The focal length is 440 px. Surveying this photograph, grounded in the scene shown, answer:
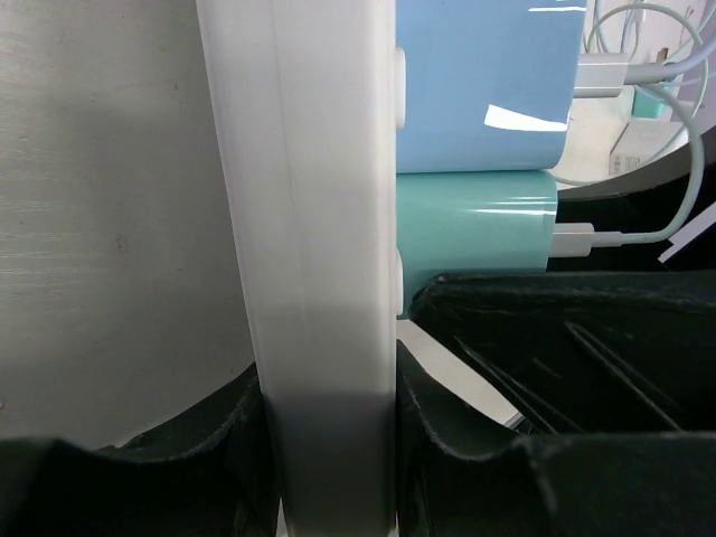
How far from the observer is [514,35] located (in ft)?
0.301

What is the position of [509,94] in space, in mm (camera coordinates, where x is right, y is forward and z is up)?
(32, 96, 39)

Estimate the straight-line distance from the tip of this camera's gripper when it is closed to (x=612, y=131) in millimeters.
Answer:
394

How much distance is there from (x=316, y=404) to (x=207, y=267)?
6.4cm

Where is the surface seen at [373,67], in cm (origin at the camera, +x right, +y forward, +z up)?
(0.1, 6.9, 3.3)

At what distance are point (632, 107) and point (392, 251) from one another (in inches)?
18.73

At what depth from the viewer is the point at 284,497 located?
103 millimetres

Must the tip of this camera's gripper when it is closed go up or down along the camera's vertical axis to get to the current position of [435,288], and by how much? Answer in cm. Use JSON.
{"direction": "up", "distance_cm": 2.1}

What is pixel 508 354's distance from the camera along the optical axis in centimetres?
10.6

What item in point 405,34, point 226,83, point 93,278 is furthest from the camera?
point 93,278

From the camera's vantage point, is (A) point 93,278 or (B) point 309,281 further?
(A) point 93,278

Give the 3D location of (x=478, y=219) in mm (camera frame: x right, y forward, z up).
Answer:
(27, 104, 12)

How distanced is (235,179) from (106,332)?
0.072 metres

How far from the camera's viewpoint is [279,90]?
69 millimetres

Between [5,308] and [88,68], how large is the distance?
58mm

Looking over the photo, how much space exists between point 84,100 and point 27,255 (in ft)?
0.126

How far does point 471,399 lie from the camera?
0.329 m

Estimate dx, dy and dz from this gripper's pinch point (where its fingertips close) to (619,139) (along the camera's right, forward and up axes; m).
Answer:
(0.263, 0.285, 0.158)

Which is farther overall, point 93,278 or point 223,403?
point 93,278

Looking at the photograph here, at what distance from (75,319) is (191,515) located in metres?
0.077

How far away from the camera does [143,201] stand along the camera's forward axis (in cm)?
11.6

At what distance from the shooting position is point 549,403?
111 mm

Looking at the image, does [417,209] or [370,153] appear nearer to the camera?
[370,153]

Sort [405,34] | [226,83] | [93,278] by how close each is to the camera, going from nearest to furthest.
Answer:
1. [226,83]
2. [405,34]
3. [93,278]

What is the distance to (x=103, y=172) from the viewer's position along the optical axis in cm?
10.7

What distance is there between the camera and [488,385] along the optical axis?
348 millimetres

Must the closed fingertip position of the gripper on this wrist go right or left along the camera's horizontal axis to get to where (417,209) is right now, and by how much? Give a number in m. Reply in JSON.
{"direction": "right", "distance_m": 0.020}
